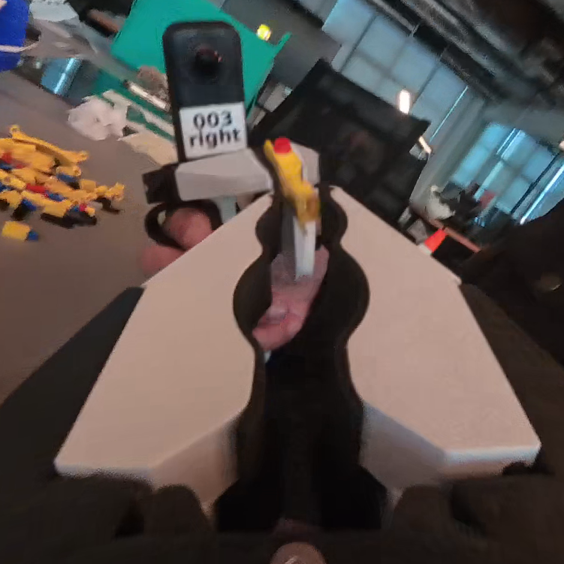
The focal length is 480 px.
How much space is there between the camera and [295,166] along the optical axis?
0.15 metres

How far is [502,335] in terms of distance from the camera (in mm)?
83

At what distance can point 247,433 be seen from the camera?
0.240ft

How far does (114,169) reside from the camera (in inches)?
22.05

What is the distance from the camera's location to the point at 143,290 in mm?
96

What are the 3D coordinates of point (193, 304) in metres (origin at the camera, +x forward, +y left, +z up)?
(0.092, 0.016, -0.003)

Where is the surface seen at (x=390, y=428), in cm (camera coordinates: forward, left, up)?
(7.0, -1.6, -2.0)

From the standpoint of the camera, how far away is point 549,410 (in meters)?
0.07

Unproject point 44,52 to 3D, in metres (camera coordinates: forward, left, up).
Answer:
(0.869, 0.431, 0.425)

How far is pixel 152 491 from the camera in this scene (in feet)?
0.22

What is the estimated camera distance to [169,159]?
72.2cm

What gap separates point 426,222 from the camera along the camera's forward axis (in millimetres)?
3451
